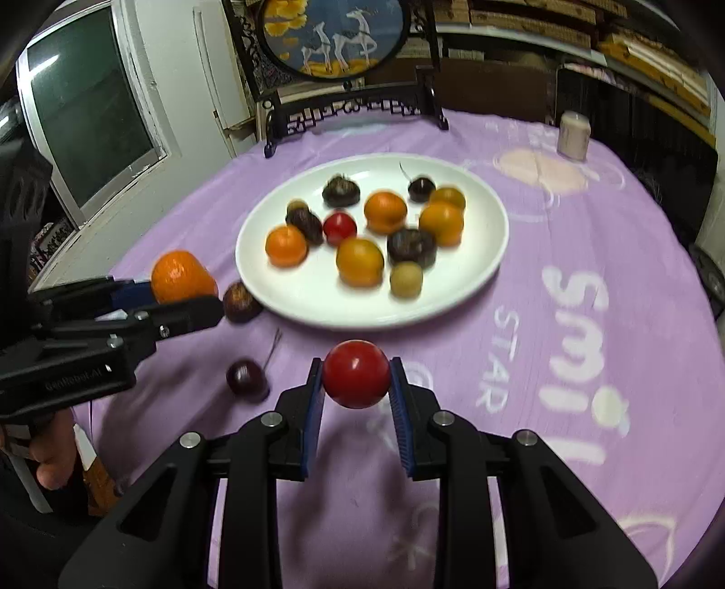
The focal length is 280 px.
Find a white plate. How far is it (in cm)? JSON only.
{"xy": [308, 293], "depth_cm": 22.8}
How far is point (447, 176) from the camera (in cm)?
28.7
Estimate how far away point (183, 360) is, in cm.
20.5
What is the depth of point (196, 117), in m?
1.01
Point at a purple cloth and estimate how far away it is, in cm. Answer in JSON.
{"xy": [590, 344], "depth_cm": 15.8}
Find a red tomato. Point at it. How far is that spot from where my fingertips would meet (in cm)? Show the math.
Where the fingertips would meet: pixel (361, 372), depth ≈ 12.9 cm
Red tomato: pixel (356, 369), depth ≈ 9.9 cm
Forward = object depth − fingertip depth = 9.9 − 12.9 = -3.0 cm
Right of the fingertips ≈ -0.2 cm
Down from the fingertips ≈ -1.0 cm
Straight-line distance = √(forward² + right² + down²) = √((-3.0)² + (-0.2)² + (-1.0)²) = 3.2 cm
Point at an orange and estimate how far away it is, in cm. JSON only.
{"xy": [180, 277], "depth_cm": 12.4}
